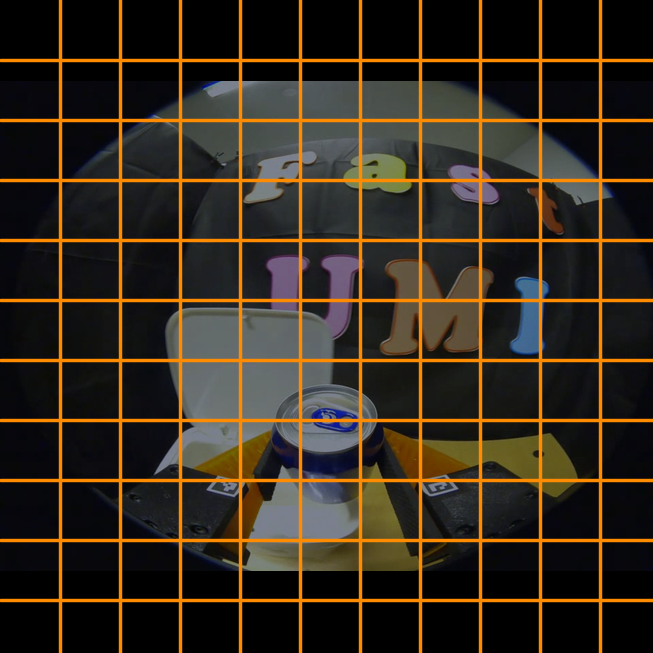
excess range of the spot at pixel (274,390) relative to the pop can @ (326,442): 0.152 m
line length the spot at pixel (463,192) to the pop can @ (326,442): 0.850 m
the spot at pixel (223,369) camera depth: 0.229 m
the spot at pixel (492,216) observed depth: 0.464 m
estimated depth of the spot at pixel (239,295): 0.731 m
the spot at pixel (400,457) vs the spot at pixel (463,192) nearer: The spot at pixel (400,457)
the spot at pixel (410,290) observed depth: 0.571 m
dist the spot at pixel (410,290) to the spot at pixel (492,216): 0.448 m
